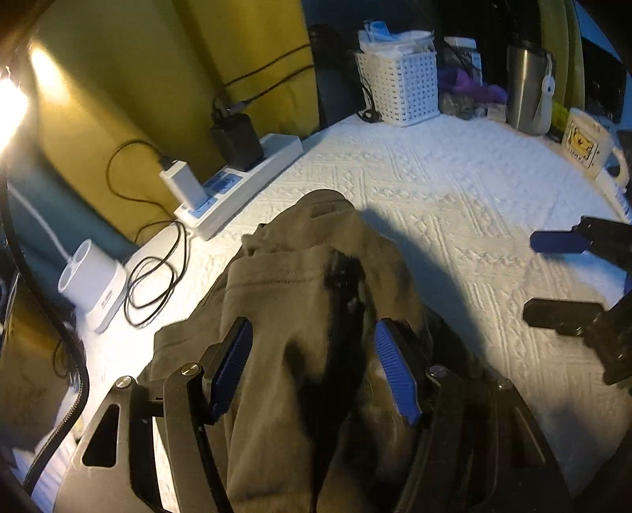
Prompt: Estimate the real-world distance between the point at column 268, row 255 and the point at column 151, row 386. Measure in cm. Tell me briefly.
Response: Straight-line distance, the point at column 268, row 255 to the point at column 151, row 386: 10.8 cm.

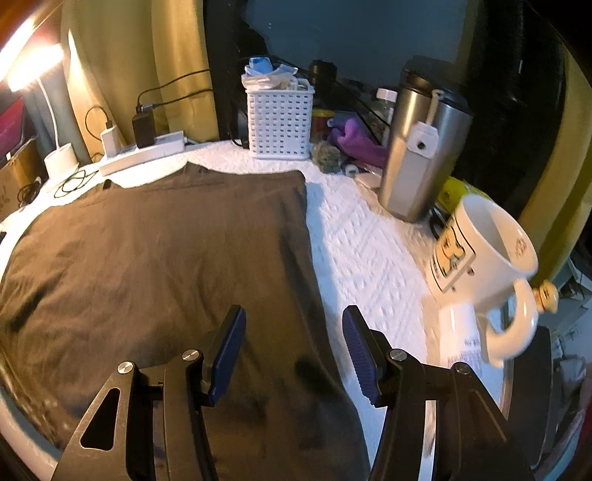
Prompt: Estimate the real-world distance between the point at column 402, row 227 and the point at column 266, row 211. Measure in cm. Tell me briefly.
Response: Straight-line distance, the point at column 402, row 227 to the point at column 266, row 211: 15.5 cm.

